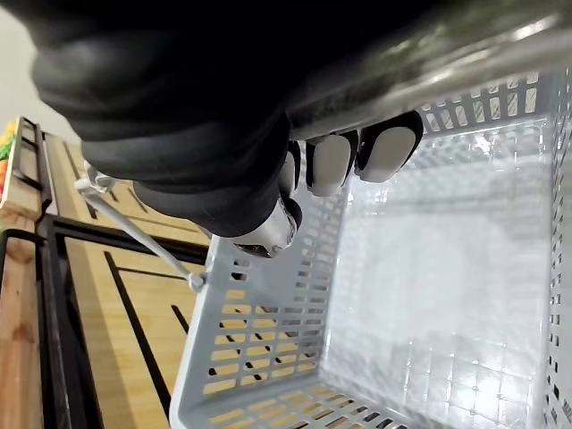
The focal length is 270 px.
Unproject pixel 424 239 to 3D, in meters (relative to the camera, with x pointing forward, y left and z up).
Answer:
(0.300, -0.160, -0.019)

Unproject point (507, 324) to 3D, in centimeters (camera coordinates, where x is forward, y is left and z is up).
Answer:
(24.1, -20.4, -9.2)

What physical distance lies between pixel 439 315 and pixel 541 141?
19.1 cm

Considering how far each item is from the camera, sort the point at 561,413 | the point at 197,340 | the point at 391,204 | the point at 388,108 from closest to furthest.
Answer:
the point at 388,108 < the point at 561,413 < the point at 197,340 < the point at 391,204

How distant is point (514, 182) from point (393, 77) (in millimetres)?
284

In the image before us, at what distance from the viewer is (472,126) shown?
0.952 ft

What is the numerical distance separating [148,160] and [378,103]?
0.06 metres

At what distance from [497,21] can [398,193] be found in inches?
11.82

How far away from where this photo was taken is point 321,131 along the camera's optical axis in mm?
80

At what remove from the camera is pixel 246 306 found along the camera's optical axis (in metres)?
0.26

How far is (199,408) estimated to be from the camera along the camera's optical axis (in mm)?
227

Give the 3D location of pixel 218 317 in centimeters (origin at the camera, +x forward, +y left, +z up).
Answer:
(24.1, 5.4, -8.5)

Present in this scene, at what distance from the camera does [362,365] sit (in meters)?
0.30

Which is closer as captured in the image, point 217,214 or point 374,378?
point 217,214

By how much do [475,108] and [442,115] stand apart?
1.12 inches

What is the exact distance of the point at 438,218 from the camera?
29.6cm

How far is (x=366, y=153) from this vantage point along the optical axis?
103mm

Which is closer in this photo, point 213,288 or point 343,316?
point 213,288

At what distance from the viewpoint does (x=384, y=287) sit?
31.2 cm

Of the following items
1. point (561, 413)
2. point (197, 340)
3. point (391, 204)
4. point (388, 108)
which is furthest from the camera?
point (391, 204)

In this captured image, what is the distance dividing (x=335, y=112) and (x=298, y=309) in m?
0.28

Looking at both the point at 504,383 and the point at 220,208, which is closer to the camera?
the point at 220,208

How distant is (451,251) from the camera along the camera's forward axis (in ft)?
0.93
